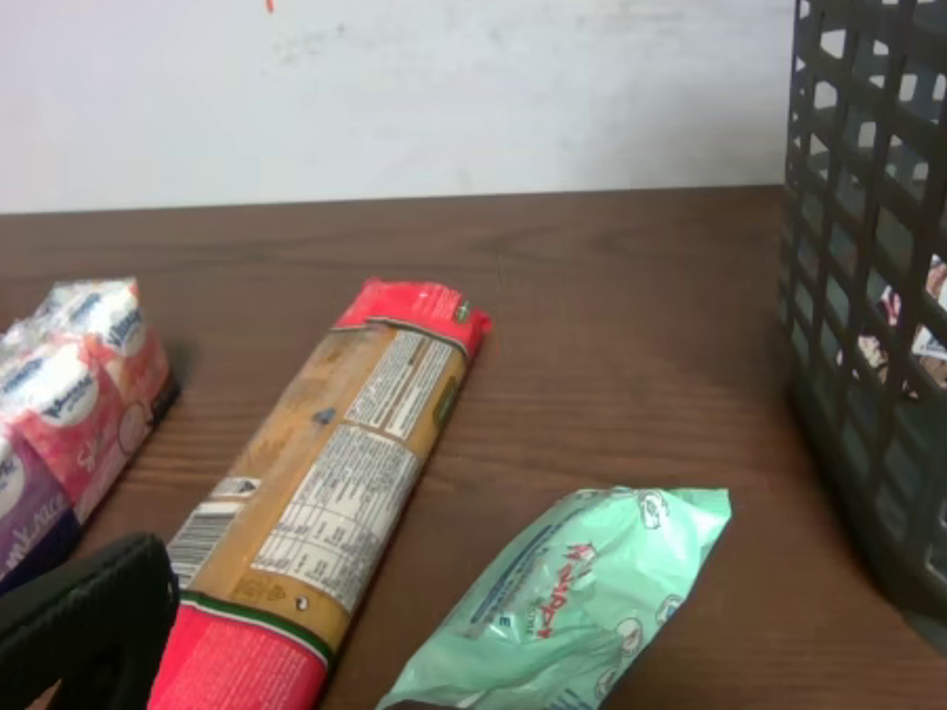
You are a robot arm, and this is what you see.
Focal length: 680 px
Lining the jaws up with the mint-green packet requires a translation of two centimetres right and ten centimetres down.
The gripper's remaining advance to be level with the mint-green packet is nine centimetres.
